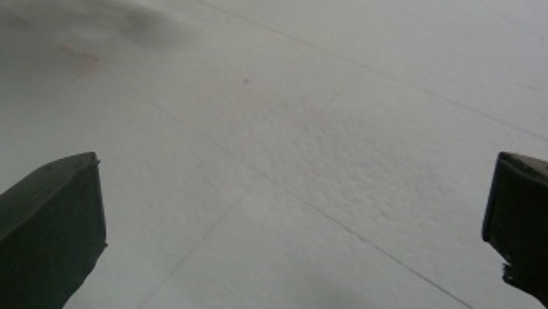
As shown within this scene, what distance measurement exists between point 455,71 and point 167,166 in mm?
167

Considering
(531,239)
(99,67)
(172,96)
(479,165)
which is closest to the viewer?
(531,239)

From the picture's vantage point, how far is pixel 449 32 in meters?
0.238

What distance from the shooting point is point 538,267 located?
0.079 m

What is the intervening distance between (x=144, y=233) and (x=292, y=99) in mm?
105

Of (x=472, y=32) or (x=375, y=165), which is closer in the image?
(x=375, y=165)

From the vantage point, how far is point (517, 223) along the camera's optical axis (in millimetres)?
83

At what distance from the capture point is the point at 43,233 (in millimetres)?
64

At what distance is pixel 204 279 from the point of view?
16.1 centimetres

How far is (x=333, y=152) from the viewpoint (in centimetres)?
19.3

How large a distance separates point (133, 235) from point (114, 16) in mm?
188

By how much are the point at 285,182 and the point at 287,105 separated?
0.165 feet

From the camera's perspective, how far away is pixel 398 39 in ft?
0.782

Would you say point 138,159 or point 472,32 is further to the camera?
point 472,32

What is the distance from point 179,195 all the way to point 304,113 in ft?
0.259

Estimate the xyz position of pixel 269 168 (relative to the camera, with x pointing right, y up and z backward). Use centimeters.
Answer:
(-0.2, -0.7, -19.0)

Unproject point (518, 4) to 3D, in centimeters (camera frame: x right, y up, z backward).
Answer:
(15.7, 9.6, -24.8)

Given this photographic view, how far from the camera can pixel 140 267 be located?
16.6 centimetres

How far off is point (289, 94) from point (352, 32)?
6.7 centimetres

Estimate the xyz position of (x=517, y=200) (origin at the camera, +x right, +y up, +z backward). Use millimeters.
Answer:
(50, -9, -82)

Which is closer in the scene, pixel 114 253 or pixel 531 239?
pixel 531 239

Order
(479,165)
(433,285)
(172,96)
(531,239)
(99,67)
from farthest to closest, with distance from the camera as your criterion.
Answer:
(99,67), (172,96), (479,165), (433,285), (531,239)

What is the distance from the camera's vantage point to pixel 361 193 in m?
0.178
